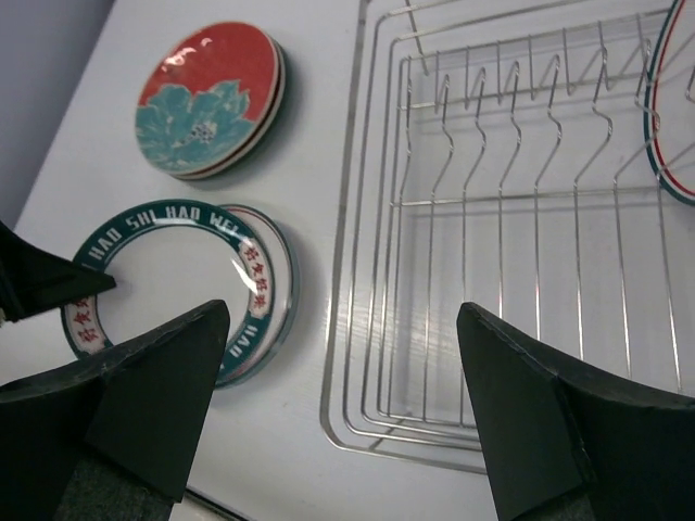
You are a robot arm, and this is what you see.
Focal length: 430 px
For this photo, is point column 489, row 88 or point column 420, row 437 closer to the camera? Tell me briefly. Answer: Point column 420, row 437, it seems.
From this vantage point, how far off is point column 265, row 94? A rough figure will do. Tell me briefly. Answer: Somewhere near 49 cm.
What is the true 3D distance from point column 489, row 88 to the standing plate at column 673, row 109? A rough figure will do. Tell me briefly. Answer: About 16 cm apart.
Say how much deeper the standing plate at column 673, row 109 sits than point column 220, row 339. A rough figure will do. Answer in a sentence. Answer: It's 21 cm deeper.
the depth at point column 429, row 286? A rough figure will do. Tell me briefly. Answer: Depth: 40 cm.
Point column 187, row 110 nearer to the lens than point column 570, row 116? (yes/no) Answer: No
